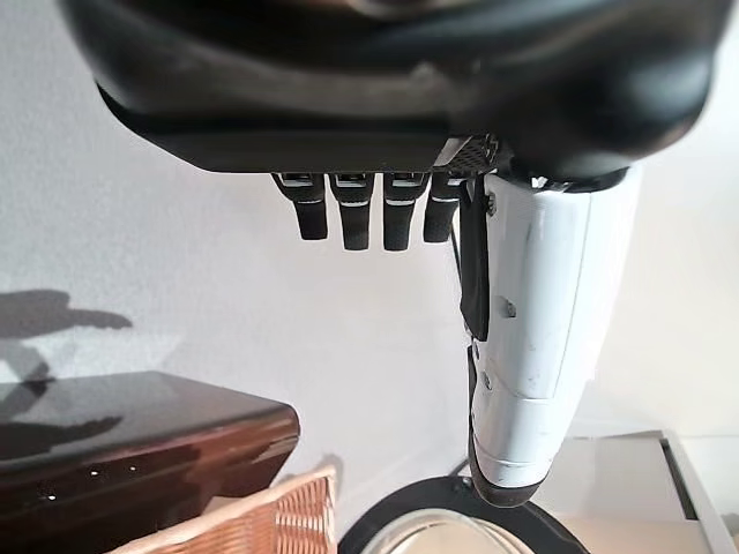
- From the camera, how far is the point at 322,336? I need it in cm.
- About 62.6 centimetres.
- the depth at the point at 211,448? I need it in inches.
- The point at 211,448 sits about 10.5 inches away.
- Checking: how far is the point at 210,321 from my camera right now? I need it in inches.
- Approximately 18.8 inches.
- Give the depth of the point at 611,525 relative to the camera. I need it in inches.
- The camera is 27.0 inches from the point at 611,525.
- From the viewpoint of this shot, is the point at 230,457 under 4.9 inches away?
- No.
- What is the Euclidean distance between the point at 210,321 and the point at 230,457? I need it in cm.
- It's about 24.0 centimetres.
